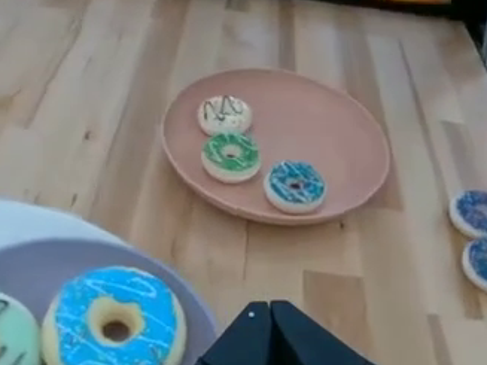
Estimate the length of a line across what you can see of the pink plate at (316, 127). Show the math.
Actual size: about 19.3 cm
Edges: (166, 111), (381, 183)
Apparent size = sqrt((381 - 166)^2 + (183 - 111)^2) = 227 px
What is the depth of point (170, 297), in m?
0.29
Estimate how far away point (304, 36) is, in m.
0.57
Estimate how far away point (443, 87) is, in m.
0.54
